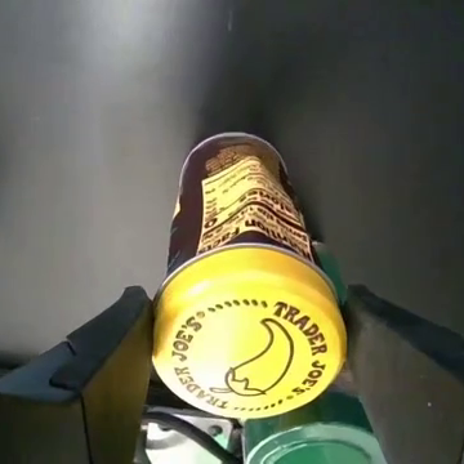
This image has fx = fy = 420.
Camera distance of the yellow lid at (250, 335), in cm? 9.0cm
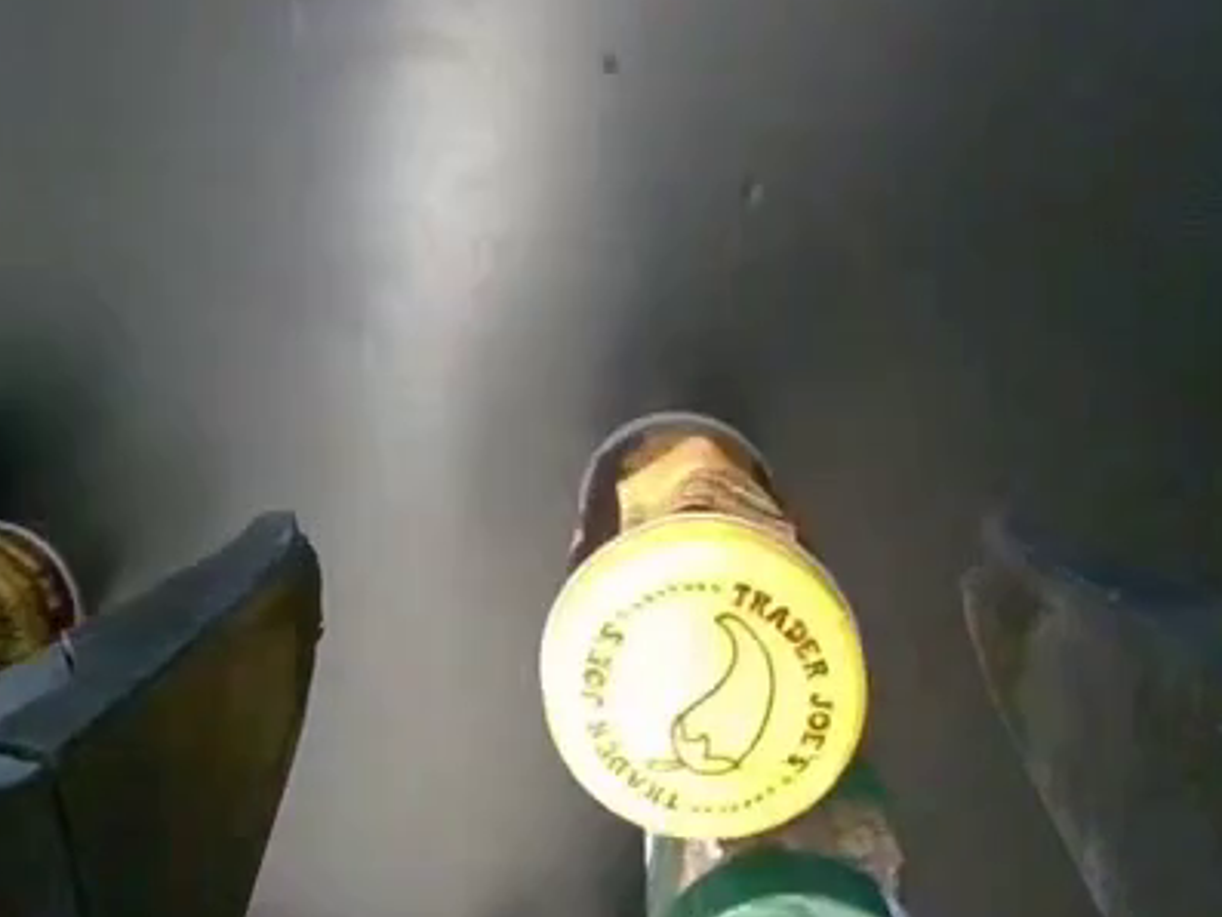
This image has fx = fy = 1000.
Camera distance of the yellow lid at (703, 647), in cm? 13.6cm
